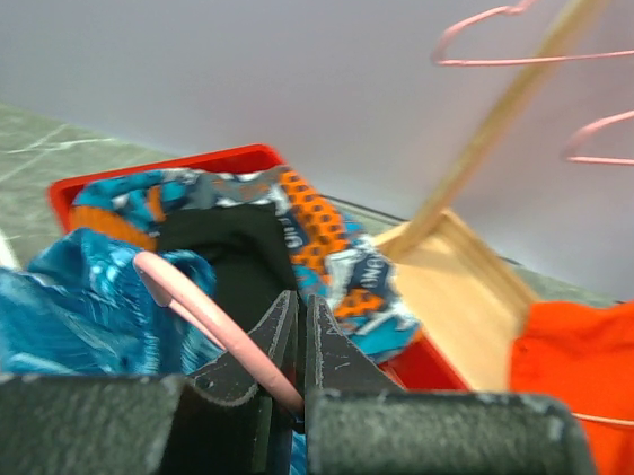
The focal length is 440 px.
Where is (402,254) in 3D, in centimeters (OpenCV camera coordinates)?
(13.2, 2.6, 68.0)

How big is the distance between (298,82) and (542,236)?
496mm

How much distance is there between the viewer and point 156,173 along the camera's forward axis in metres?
0.528

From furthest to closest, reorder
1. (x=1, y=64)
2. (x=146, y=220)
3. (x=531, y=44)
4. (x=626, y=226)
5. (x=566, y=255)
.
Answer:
1. (x=566, y=255)
2. (x=626, y=226)
3. (x=1, y=64)
4. (x=531, y=44)
5. (x=146, y=220)

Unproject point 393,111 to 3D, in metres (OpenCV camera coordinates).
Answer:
(0.108, -0.178, 0.628)

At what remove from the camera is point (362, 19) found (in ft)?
1.768

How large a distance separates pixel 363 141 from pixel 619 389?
19.50 inches

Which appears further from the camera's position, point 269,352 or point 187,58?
point 187,58

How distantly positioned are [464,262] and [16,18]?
0.708m

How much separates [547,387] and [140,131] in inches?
27.38

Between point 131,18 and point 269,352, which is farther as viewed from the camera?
point 131,18

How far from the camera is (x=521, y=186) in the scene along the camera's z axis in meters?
0.705

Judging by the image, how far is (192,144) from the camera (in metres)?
0.677

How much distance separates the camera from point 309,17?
539mm

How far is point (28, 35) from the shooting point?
1.852 ft

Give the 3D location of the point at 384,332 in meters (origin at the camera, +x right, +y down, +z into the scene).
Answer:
(0.080, 0.113, 0.521)

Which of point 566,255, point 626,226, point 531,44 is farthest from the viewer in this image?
point 566,255

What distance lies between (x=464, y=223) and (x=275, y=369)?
2.246 ft

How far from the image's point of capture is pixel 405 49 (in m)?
0.561

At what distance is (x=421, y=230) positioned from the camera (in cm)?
64.3

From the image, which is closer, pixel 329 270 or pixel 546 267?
pixel 329 270

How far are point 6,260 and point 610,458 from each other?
2.331ft

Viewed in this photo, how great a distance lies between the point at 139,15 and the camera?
0.544 meters
